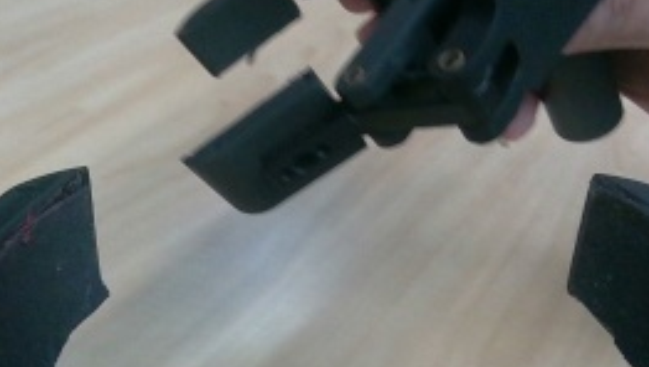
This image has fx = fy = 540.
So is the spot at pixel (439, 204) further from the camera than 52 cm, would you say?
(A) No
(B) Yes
(A) No
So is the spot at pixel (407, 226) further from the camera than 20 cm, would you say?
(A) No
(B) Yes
(B) Yes
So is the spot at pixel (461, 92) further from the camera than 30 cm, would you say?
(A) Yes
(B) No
(B) No
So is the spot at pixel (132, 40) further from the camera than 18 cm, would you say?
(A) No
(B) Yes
(B) Yes
